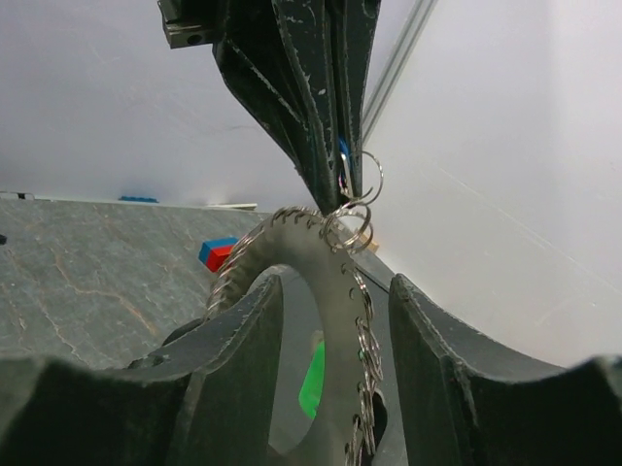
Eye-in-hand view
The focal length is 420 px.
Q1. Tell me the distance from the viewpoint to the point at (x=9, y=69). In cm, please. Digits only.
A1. 59.6

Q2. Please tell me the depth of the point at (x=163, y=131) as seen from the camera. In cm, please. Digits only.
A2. 76.2

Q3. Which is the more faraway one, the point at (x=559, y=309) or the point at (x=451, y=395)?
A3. point at (x=559, y=309)

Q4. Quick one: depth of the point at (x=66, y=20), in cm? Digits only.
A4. 59.6

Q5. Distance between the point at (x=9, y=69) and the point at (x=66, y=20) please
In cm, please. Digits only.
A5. 10.1

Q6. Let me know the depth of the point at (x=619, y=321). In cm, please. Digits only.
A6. 61.5

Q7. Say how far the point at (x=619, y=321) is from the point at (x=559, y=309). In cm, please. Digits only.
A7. 8.8

